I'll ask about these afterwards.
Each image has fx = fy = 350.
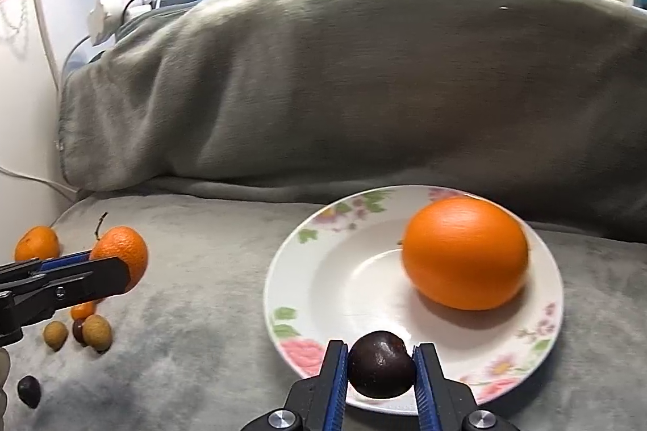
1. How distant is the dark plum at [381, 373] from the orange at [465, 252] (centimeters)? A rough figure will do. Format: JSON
{"value_cm": 9}
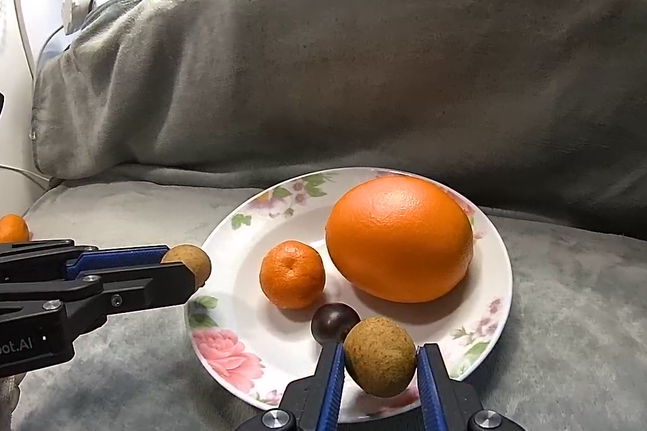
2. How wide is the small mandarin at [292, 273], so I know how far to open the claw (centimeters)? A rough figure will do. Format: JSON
{"value_cm": 4}
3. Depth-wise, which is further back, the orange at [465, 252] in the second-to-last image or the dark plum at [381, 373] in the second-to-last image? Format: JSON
{"value": "orange"}
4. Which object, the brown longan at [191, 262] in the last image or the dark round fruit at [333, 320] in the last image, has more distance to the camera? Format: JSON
{"value": "dark round fruit"}
